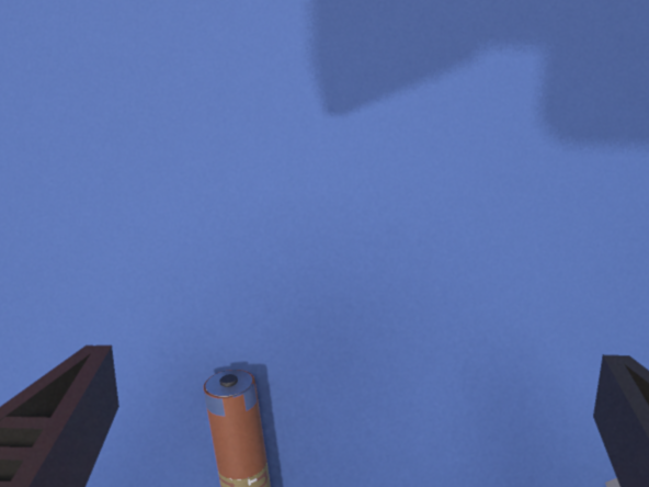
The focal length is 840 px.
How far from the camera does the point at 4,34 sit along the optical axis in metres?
0.202

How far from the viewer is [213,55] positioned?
0.202 metres

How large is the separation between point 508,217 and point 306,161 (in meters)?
0.054

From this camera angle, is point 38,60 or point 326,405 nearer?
point 38,60

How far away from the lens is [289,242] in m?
0.222

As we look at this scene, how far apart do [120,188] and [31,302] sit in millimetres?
43

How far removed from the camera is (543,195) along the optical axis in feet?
0.704

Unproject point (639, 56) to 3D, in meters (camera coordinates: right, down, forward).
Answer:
(0.075, -0.044, 0.200)

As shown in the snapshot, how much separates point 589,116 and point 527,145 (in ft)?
0.053

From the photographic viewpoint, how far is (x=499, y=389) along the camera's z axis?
0.783ft

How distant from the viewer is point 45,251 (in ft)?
0.737

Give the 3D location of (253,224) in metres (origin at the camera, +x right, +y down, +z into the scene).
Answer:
(-0.018, -0.005, 0.220)

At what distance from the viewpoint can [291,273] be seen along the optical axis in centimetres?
22.6

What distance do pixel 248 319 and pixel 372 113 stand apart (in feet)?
0.219

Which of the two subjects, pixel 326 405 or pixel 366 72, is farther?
pixel 326 405

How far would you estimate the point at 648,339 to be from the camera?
23.1cm
